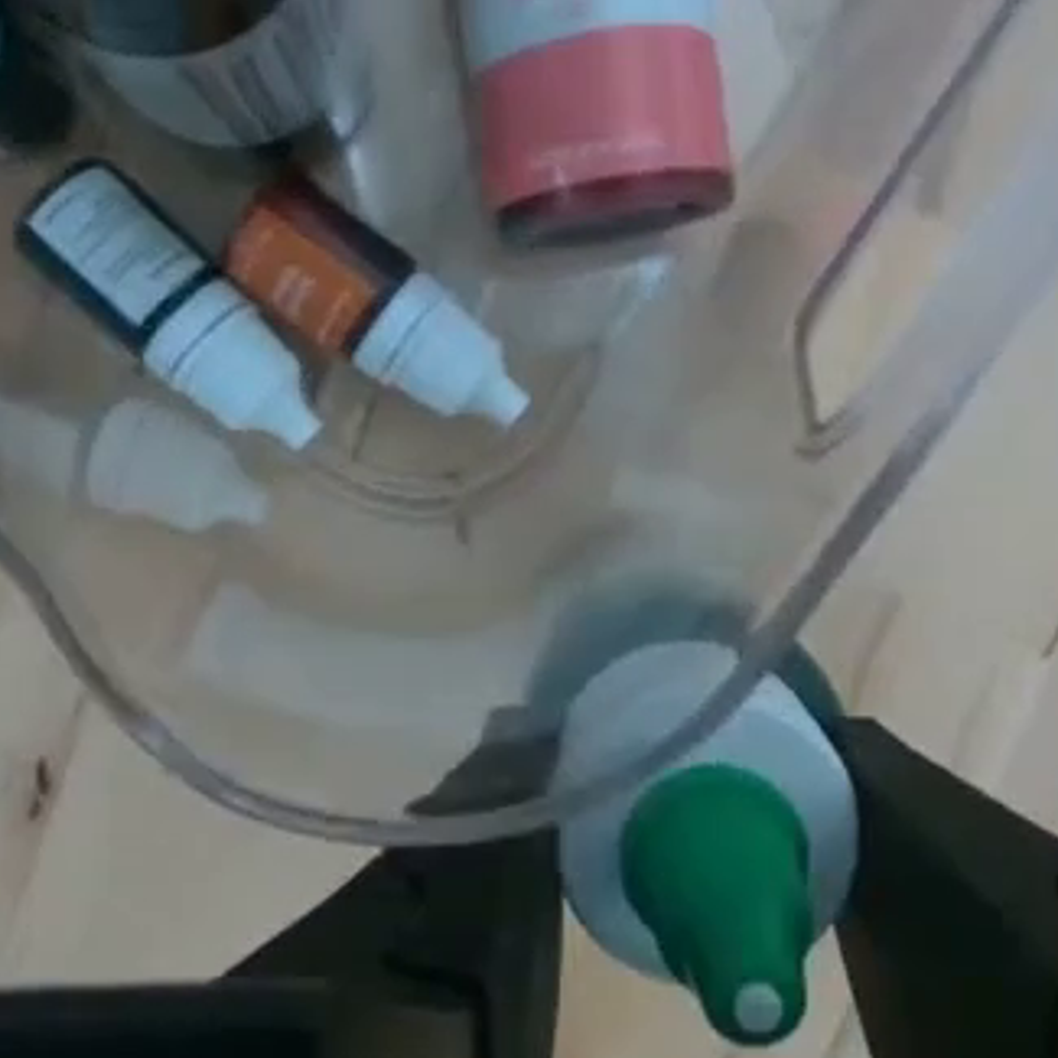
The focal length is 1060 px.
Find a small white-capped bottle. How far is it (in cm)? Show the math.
Pixel: (99, 236)
Endpoints: (138, 352), (217, 274)
Span in the image = √((217 - 138)² + (352 - 274)²) = 111 px
Physical span ≈ 1.5 cm
Depth = focal length · physical span / span in the image = 1060 · 1.5 / 111 = 14.3 cm
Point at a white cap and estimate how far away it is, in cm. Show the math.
Pixel: (431, 349)
Endpoints: (386, 313), (505, 425)
Span in the image = √((505 - 386)² + (425 - 313)²) = 163 px
Physical span ≈ 2.4 cm
Depth = focal length · physical span / span in the image = 1060 · 2.4 / 163 = 15.6 cm
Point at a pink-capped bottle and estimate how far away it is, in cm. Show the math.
Pixel: (603, 131)
Endpoints: (476, 121), (722, 90)
Span in the image = √((722 - 476)² + (121 - 90)²) = 248 px
Physical span ≈ 3.3 cm
Depth = focal length · physical span / span in the image = 1060 · 3.3 / 248 = 14.1 cm
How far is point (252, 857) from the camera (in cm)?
18.4
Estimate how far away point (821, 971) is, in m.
0.20
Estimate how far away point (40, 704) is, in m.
0.17
